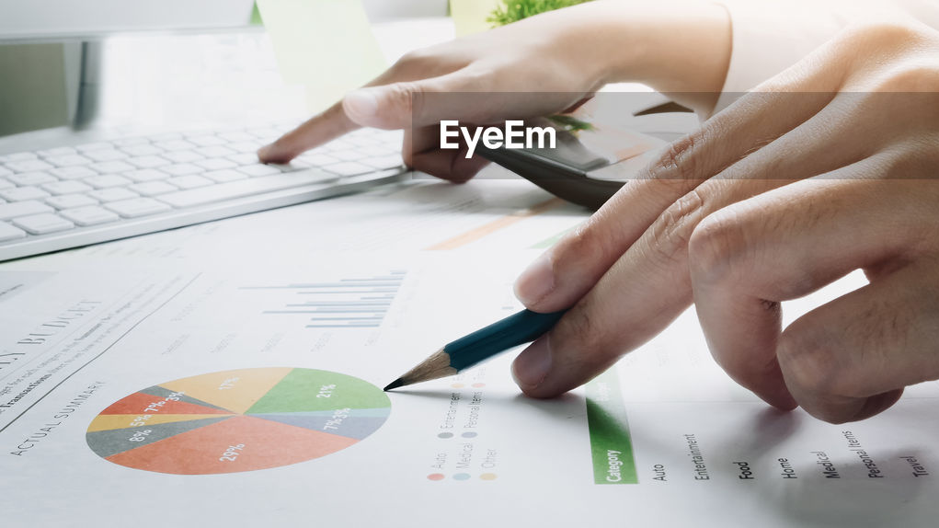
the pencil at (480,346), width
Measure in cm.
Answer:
0.7 cm
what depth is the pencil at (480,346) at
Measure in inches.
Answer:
9.2 in
